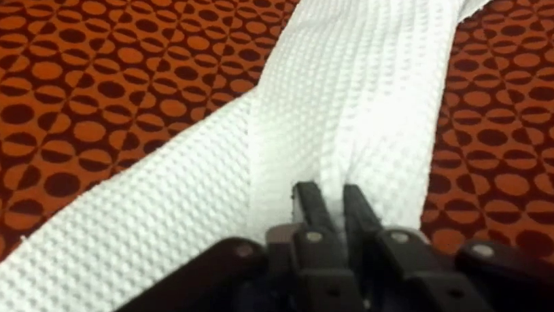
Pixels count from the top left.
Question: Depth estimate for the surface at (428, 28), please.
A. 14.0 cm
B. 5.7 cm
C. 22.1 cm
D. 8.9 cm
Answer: C. 22.1 cm

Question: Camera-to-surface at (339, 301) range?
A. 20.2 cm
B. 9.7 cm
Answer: B. 9.7 cm

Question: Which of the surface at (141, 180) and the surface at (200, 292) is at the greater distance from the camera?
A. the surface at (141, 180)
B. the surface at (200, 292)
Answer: A. the surface at (141, 180)

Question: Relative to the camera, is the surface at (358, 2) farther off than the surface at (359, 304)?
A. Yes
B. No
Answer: A. Yes

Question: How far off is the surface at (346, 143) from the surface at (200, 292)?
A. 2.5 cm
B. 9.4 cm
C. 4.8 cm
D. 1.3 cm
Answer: B. 9.4 cm

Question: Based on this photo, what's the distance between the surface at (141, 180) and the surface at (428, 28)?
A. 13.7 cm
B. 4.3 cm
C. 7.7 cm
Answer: A. 13.7 cm

